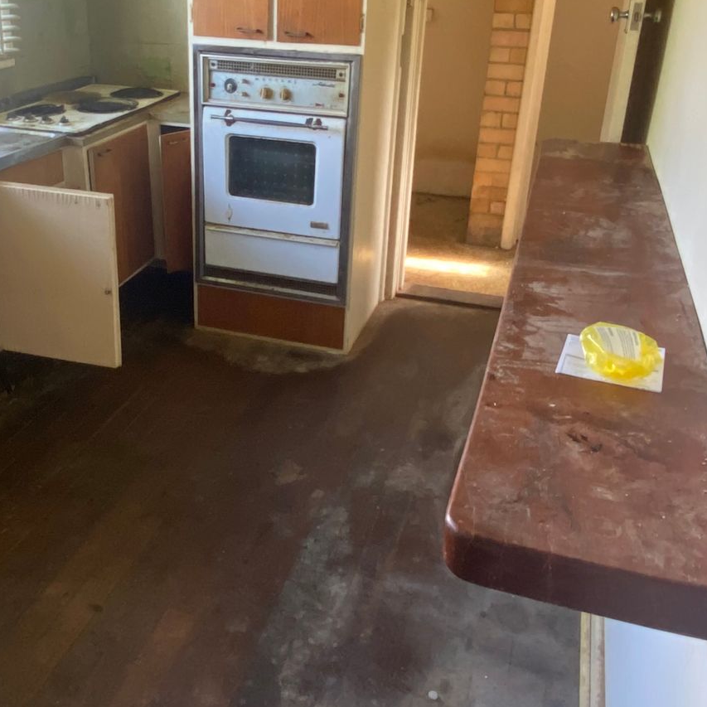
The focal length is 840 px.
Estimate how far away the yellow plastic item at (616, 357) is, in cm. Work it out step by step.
Endpoints: (582, 352), (662, 352)
Physical size ≈ 12.4 cm
Size in pixels = 662 - 582 = 80 px
Distance = focal length · physical size / size in pixels = 840 · 12.4 / 80 = 130.2 cm
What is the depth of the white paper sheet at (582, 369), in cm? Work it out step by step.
Endpoints: (559, 354), (663, 371)
Physical size ≈ 16.2 cm
Size in pixels = √((663 - 559)² + (371 - 354)²) = 105 px
Distance = focal length · physical size / size in pixels = 840 · 16.2 / 105 = 129.6 cm
